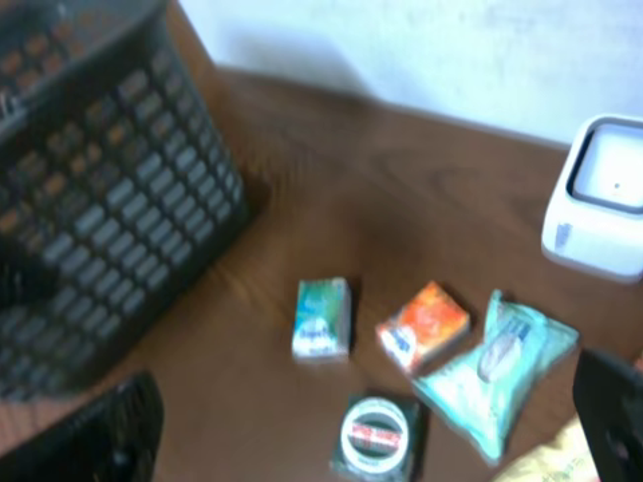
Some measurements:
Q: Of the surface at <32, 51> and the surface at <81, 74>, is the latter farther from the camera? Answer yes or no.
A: No
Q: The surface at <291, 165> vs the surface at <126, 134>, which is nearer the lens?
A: The surface at <126, 134>
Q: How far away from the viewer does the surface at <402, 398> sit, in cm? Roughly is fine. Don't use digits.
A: Thirty-eight centimetres
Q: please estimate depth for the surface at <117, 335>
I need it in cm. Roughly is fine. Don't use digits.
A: Fifty centimetres
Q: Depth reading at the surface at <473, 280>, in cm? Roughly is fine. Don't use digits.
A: Forty-two centimetres
